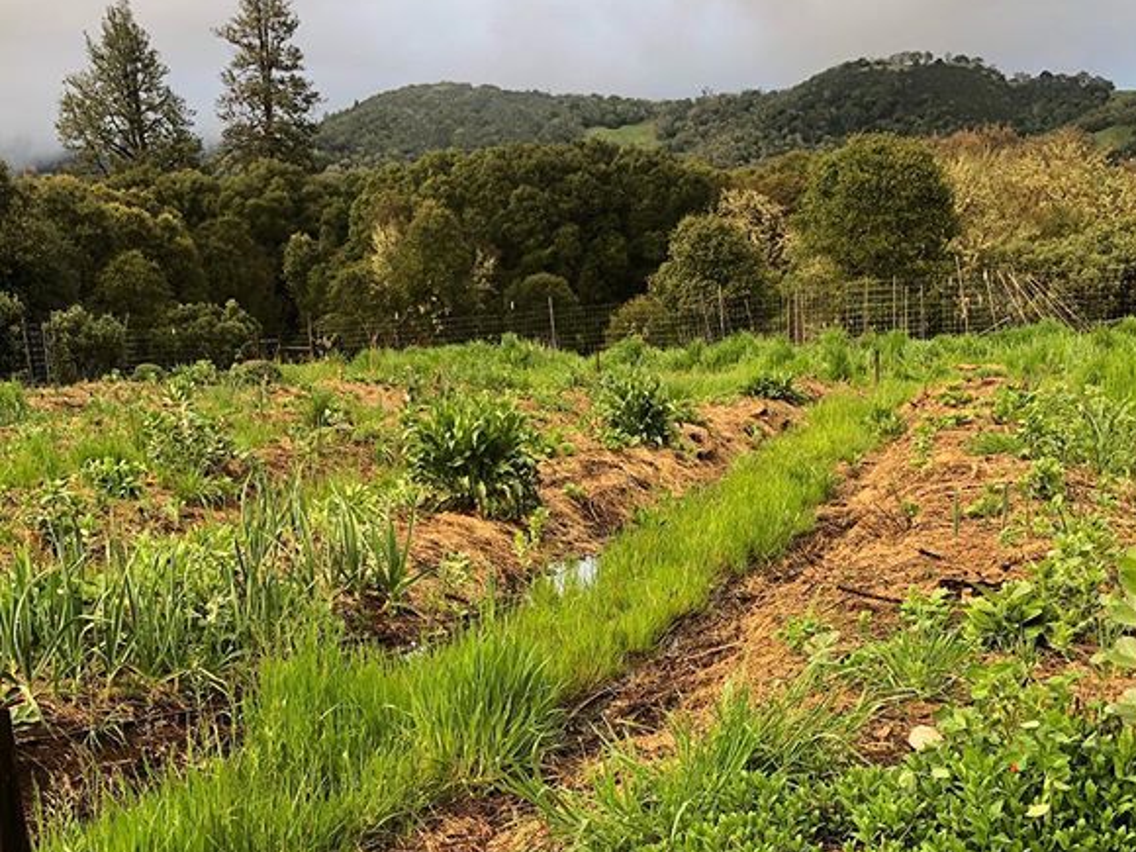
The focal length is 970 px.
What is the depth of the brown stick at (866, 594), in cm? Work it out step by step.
Edge pixels: (836, 587), (904, 603)
Real size ~ 26.0 cm
Size in pixels = sqrt((904 - 836)**2 + (603 - 587)**2) = 70 px
Depth = focal length * real size / size in pixels = 970 * 26.0 / 70 = 360.3 cm
